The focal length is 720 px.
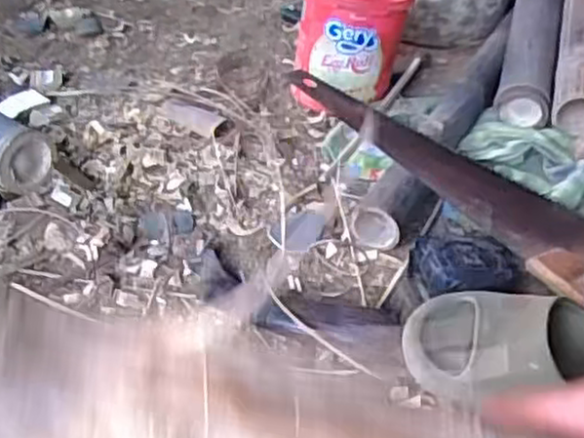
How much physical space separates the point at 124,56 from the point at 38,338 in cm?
90.6

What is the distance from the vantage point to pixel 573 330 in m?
0.615

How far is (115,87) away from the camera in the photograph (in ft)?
3.159

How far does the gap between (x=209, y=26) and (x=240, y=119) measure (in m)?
0.322

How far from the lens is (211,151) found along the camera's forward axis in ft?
2.823

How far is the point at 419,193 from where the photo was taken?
76.3cm

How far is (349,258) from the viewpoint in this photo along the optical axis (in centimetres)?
72.8

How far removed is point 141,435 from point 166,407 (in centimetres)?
1.1

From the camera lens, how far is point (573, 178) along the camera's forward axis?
0.797m

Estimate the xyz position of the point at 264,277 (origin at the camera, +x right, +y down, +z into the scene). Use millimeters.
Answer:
(-27, 57, 708)

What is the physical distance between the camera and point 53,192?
75.9 cm

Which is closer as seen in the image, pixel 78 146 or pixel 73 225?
pixel 73 225

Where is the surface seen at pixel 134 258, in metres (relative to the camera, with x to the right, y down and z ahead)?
(-0.157, 0.040, 0.706)

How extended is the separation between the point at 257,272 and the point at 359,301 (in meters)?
0.103

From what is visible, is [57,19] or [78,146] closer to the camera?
[78,146]

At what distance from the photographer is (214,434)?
215 mm

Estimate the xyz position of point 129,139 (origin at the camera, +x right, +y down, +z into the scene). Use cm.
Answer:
(-19.5, -9.5, 85.1)

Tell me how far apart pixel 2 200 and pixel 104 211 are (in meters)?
0.109

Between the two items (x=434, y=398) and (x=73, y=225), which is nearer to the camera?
(x=434, y=398)

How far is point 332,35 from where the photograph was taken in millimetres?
905

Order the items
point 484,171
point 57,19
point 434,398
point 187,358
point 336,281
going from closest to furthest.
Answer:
point 187,358 → point 434,398 → point 336,281 → point 484,171 → point 57,19

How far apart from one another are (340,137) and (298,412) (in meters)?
0.701

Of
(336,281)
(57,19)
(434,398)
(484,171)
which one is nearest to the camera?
(434,398)
